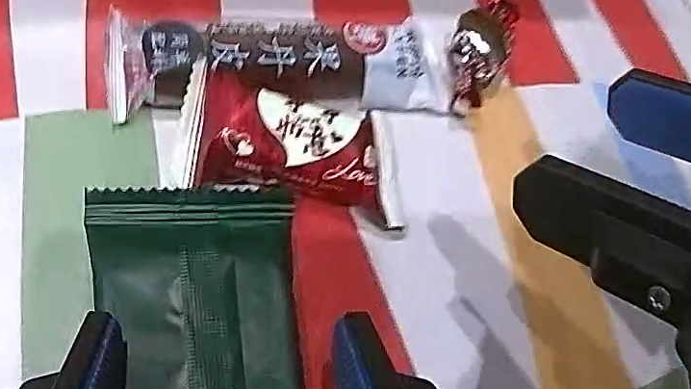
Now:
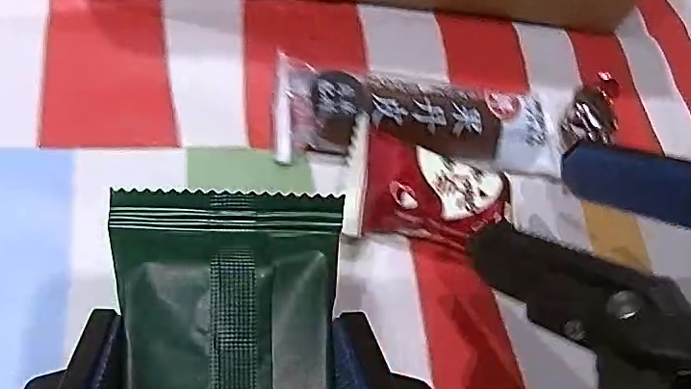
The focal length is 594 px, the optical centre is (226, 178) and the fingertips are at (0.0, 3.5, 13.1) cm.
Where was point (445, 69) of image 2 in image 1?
[310, 6]
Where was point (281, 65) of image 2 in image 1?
[113, 22]
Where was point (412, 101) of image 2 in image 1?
[257, 44]
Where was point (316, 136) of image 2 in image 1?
[153, 91]
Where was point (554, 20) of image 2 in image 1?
out of view
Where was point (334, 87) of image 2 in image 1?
[167, 38]
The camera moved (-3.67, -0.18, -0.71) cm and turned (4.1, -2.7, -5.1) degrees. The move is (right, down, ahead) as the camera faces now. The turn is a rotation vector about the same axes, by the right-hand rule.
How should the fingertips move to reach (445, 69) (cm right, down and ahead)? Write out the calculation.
Match in image 1: (310, 6)
Lens distortion: too large to triangulate
Depth by eye ~ 20.1 cm
Right of the camera ~ 7.9 cm
Down from the camera ~ -3.9 cm
Offset = (right, down, depth) - fingertips = (7.9, -3.9, 20.1) - (0.0, 3.5, 13.1) = (7.9, -7.4, 7.0) cm
Between the fingers? no
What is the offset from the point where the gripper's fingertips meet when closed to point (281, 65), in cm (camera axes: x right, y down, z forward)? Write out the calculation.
Match in image 1: (113, 22)
Lens distortion: small
With the camera's turn undone = (113, 22) rotated by (-4.1, 2.7, 5.1) degrees = (155, 60)
Disparity in x = 155 - 281 = -126 px
Pixels from centre = 155 - 226 = -71 px
Depth = (focal length * move right - pixels from centre * move ahead) / disparity = (594 * (-3.67) - (-71) * (-0.71)) / (-126) = (-2179.98 - 50.41) / (-126) = -2230.39 / (-126) = 17.7 cm
Right of the camera = (x - centre x) * depth / focal length = (281 - 226) * 17.7 / 594 = 1.6 cm
Down from the camera = (y - centre y) * depth / focal length = (65 - 178) * 17.7 / 594 = -3.4 cm
Offset = (right, down, depth) - fingertips = (1.6, -3.4, 17.7) - (0.0, 3.5, 13.1) = (1.6, -6.9, 4.6) cm
Between the fingers? no
